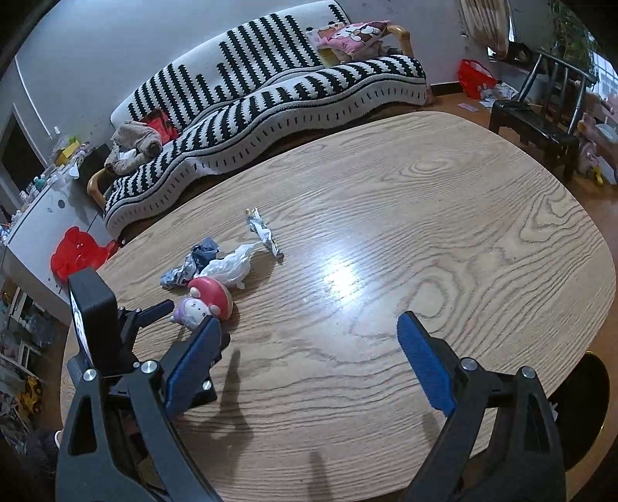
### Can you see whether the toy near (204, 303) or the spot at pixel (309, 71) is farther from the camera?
The spot at pixel (309, 71).

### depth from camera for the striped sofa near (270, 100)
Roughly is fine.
76 cm.

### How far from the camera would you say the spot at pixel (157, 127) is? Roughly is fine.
97 cm.

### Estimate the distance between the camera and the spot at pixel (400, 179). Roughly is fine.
30 cm.

